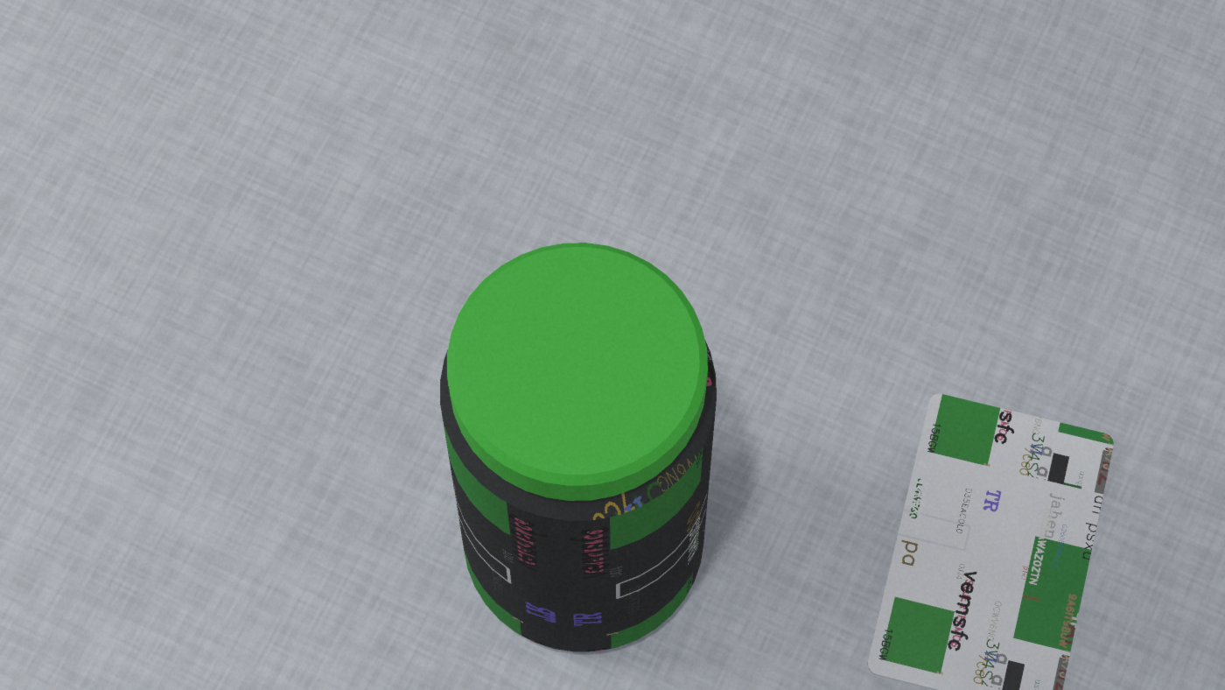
In this picture, how far from the camera is the card at pixel (990, 550)? Answer: 820 millimetres
which is deeper the surface at (788, 38) or the jar at pixel (580, 444) Answer: The surface at (788, 38)
what depth is the surface at (870, 210) at Answer: 860 millimetres
Between the surface at (785, 134) and the surface at (563, 510), which is further from where the shot was taken? Answer: The surface at (785, 134)
What depth would a depth sensor at the camera report for the surface at (1039, 103)? Answer: 873 millimetres
Calculate the distance from the card at pixel (990, 550) to the jar at pixel (580, 444). Answer: 182 millimetres
How far does the camera sit from the surface at (723, 412)? Answer: 836 millimetres
What's the depth to the surface at (892, 172)? Answer: 865 millimetres
